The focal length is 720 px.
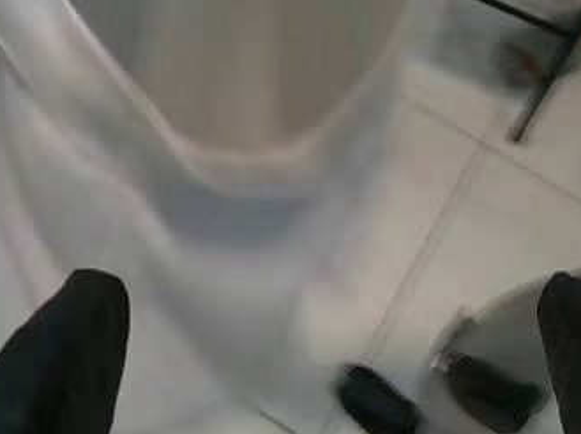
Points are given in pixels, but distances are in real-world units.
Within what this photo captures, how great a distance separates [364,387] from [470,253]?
0.840 ft

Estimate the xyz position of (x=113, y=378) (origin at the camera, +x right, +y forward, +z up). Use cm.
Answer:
(-2.4, 9.6, -2.2)

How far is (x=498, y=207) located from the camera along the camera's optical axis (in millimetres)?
1013

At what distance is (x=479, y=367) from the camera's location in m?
0.550

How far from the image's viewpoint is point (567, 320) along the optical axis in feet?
0.321

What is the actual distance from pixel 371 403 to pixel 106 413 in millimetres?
760

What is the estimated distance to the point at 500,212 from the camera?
1.010m

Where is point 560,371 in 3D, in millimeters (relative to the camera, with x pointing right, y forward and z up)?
(37, 99, -21)

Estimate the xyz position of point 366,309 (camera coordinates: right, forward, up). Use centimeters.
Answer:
(9.2, 89.7, -11.5)

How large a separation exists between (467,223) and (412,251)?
10.0cm

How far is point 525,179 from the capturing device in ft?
3.428

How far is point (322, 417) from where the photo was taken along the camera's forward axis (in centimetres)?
82.1

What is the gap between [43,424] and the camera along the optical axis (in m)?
0.070

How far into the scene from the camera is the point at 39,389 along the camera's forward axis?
0.073 metres

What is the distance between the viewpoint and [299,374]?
841mm
